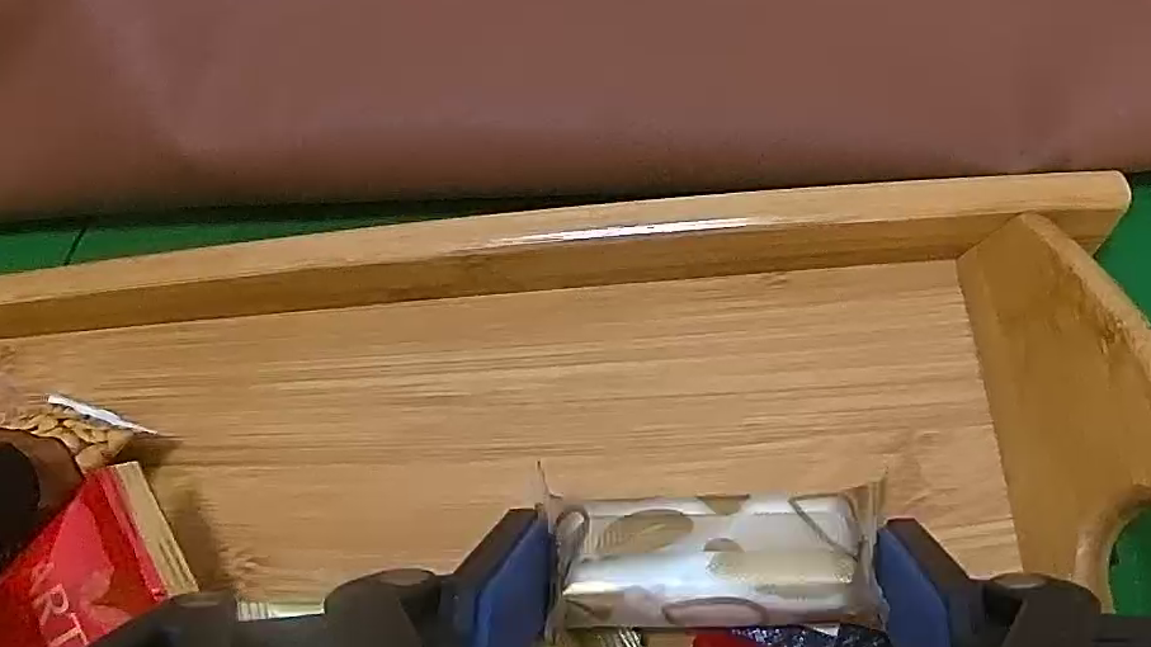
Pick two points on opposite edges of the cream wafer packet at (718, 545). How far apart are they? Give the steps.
True size ≈ 2.1 cm
Endpoints: (716, 498), (722, 627)
Apparent size = √((722 - 716)² + (627 - 498)²) = 129 px
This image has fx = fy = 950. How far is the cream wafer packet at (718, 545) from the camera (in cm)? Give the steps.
Distance = focal length · true size / apparent size = 950 · 2.1 / 129 = 15.5 cm
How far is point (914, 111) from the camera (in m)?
0.229
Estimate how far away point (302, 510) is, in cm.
19.0
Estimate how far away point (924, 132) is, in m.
0.228
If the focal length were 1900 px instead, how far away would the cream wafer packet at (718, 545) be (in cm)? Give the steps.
Distance = focal length · true size / apparent size = 1900 · 2.1 / 129 = 30.9 cm
